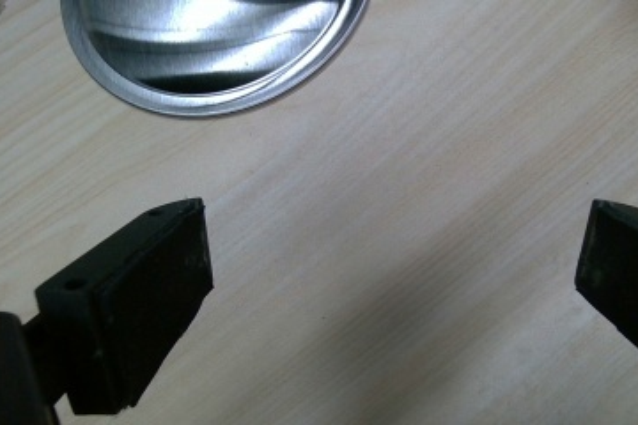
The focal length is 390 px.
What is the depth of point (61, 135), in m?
0.170
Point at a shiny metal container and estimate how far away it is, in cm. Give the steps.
Pixel: (213, 54)
Opposite edges: (77, 58), (332, 58)
Apparent size = 332 - 77 = 255 px
Actual size ~ 11.7 cm
Distance from the camera = focal length * actual size / apparent size = 390 * 11.7 / 255 = 17.9 cm
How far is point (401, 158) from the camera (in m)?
0.154
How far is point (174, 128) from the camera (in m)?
0.166
